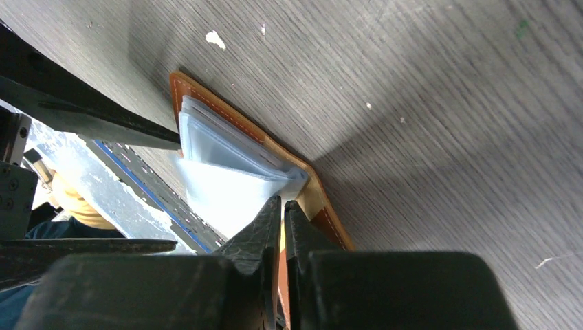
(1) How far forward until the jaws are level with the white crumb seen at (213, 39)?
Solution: 3.5cm
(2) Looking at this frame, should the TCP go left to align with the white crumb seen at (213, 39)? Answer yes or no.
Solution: Yes
